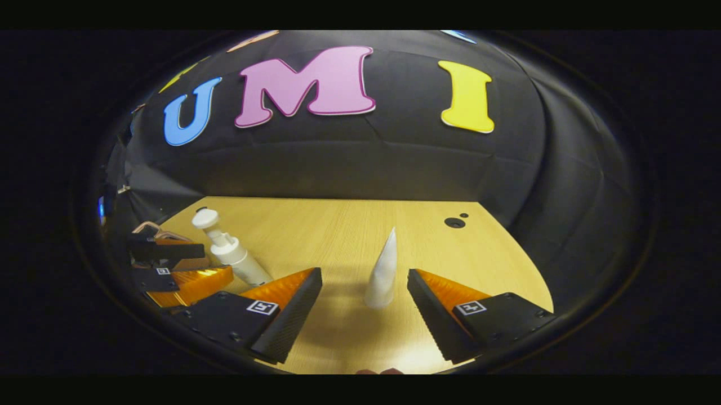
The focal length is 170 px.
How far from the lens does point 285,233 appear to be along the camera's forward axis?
34.8 centimetres

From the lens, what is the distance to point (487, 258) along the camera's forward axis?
9.84 inches

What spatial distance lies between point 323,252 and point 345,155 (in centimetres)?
28.0

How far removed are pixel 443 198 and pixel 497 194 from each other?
0.225m

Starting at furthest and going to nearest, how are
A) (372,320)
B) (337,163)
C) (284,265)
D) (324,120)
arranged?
(337,163)
(324,120)
(284,265)
(372,320)

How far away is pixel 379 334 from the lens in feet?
0.509

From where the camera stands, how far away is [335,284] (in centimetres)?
23.4

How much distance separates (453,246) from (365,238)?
0.591 feet

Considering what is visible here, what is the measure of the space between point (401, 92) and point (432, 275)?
0.408 metres

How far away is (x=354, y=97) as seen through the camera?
29.3cm

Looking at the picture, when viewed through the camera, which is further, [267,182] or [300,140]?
[267,182]

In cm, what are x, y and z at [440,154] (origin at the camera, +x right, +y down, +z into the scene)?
(20.9, -18.5, 38.5)

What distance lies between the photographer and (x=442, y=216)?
1.328ft

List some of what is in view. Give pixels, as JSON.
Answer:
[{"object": "standing tube", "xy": [382, 273]}]

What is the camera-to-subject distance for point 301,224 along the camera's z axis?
0.382 m

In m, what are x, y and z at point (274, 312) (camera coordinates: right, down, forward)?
(-0.046, 0.058, 0.065)

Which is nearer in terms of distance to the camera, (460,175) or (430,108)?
(430,108)

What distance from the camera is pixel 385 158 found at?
41.5 centimetres
